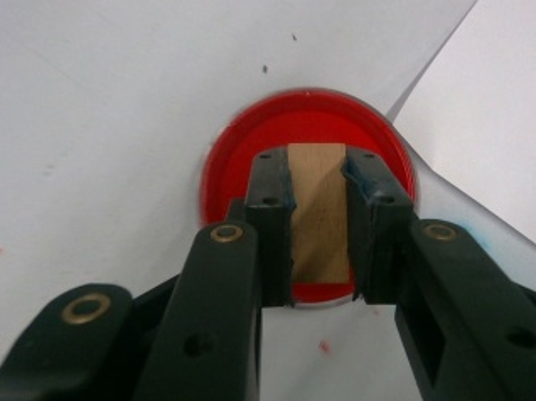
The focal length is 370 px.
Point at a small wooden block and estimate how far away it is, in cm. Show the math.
Position in the image: (321, 265)
Endpoints: (316, 143), (320, 281)
Span in the image = sqrt((320 - 316)**2 + (281 - 143)**2) = 138 px
Physical span ~ 3.9 cm
Distance from the camera = focal length * physical span / span in the image = 370 * 3.9 / 138 = 10.5 cm
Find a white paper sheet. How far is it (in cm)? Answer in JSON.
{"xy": [525, 120], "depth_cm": 14.2}
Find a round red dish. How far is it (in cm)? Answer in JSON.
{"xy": [305, 115], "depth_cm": 13.5}
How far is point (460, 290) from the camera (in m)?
0.062
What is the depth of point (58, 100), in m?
0.153
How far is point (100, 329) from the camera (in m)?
0.056
